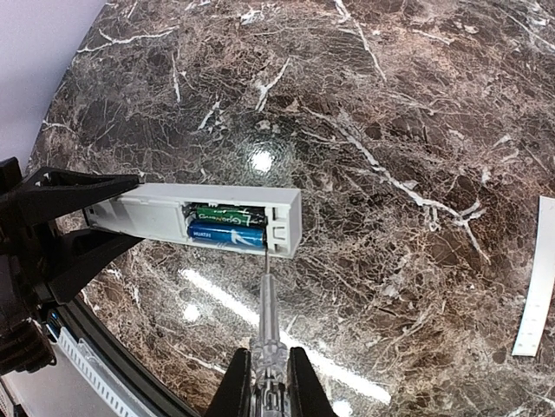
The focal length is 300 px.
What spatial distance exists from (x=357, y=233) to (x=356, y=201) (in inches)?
1.13

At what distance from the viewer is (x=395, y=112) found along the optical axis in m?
0.25

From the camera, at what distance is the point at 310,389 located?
0.216ft

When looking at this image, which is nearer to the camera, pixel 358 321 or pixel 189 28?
pixel 358 321

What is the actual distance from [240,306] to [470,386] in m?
0.25

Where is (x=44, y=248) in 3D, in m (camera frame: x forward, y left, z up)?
(0.163, 0.154, -0.027)

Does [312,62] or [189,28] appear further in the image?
[189,28]

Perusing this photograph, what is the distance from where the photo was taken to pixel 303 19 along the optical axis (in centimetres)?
29.6

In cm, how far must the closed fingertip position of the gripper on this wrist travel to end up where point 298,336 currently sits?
18.7

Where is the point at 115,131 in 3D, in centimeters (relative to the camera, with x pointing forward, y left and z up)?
(37.9, 22.0, 11.1)

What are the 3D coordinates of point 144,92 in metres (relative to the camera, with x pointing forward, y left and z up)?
(0.367, 0.174, 0.162)

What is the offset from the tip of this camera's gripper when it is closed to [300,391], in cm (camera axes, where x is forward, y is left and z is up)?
(-2.9, -0.7, 0.6)

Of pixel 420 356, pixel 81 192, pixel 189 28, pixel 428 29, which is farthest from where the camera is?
pixel 189 28

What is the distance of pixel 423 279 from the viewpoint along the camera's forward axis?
0.764ft

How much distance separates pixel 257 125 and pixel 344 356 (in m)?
0.24

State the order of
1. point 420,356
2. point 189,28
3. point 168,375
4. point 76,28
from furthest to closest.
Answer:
point 76,28 → point 189,28 → point 168,375 → point 420,356

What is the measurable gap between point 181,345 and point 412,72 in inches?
15.10

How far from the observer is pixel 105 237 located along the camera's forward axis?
179mm

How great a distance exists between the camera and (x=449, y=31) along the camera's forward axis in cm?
23.7

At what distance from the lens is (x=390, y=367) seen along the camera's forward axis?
0.23m

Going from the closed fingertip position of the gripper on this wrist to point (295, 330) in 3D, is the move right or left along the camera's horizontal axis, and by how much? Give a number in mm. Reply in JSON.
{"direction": "right", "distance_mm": 24}

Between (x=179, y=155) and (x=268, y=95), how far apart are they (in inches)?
4.81

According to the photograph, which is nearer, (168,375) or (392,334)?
(392,334)

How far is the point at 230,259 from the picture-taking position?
0.30 m

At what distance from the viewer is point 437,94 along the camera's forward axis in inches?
9.47

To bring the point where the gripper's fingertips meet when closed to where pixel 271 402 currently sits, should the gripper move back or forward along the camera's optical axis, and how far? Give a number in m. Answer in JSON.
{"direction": "back", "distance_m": 0.032}

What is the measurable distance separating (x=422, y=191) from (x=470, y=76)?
0.435ft
